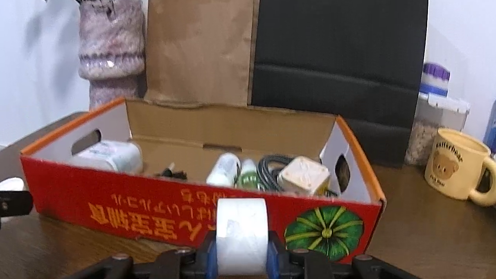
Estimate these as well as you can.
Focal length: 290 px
the white tape roll span across: 0.023 m
distance between the beige cube at (304, 178) and the box at (148, 203): 0.154 m
the box camera depth: 0.218 m
spatial distance the white tape roll at (241, 234) to the yellow bear mug at (457, 164): 0.359 m
